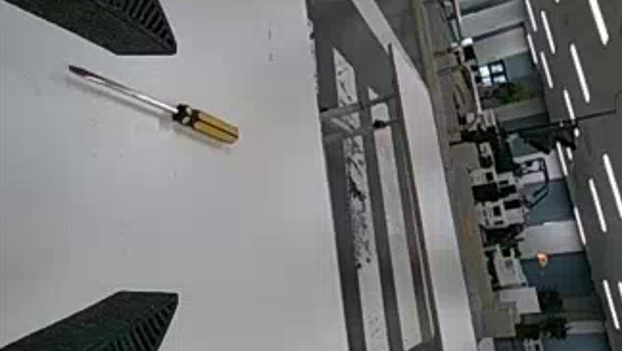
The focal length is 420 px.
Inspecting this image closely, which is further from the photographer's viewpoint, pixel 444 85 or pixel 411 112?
pixel 444 85

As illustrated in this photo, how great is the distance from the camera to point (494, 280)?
883.1 cm

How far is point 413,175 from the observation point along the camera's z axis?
1271mm

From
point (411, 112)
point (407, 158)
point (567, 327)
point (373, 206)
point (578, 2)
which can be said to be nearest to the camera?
point (407, 158)

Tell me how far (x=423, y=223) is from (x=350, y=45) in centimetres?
266.1

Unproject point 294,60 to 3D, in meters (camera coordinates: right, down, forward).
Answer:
(-0.025, -0.182, 0.657)

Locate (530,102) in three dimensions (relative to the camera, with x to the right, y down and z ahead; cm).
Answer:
(659.6, -218.9, 1215.8)

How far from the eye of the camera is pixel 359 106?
1.625 m

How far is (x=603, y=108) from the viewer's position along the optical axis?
7.020 meters

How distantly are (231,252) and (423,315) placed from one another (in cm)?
367.3

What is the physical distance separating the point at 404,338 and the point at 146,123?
10.451 ft

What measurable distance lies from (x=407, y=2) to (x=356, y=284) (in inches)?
234.56

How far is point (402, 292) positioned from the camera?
335.1 centimetres

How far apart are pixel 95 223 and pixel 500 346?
1061.4 cm

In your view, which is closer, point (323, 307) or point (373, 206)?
point (323, 307)

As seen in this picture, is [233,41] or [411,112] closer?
[233,41]

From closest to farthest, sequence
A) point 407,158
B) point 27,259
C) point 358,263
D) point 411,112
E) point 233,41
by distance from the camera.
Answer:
1. point 27,259
2. point 233,41
3. point 407,158
4. point 411,112
5. point 358,263

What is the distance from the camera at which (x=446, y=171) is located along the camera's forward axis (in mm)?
6633

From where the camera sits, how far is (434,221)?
1392mm

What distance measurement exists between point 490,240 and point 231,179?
9.806 metres

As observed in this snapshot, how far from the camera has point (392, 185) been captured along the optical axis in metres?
3.756

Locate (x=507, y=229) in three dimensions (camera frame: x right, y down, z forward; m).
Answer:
(4.558, 1.248, 9.451)

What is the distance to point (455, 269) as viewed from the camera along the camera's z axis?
60.94 inches
